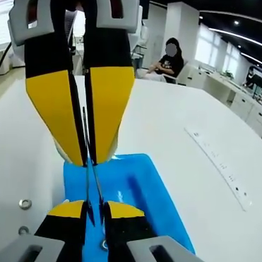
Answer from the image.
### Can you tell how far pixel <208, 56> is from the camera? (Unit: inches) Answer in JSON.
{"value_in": 168.8}

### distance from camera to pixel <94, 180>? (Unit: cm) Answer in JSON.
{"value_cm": 20.9}

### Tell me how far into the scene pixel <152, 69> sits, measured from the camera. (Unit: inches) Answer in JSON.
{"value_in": 89.6}

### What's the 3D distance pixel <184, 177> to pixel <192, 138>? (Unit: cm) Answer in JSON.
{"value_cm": 16.0}

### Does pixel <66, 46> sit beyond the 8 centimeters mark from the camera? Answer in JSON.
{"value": false}

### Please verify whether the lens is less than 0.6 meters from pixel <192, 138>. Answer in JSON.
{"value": true}

